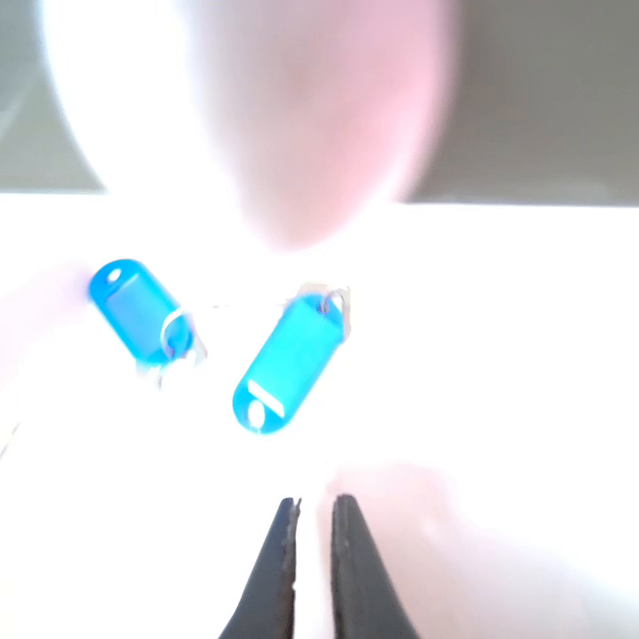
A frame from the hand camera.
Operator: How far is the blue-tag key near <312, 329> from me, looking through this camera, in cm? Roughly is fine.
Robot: 14 cm
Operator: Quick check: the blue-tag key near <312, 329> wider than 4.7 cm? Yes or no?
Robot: no
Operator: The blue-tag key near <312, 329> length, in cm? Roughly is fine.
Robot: 6 cm
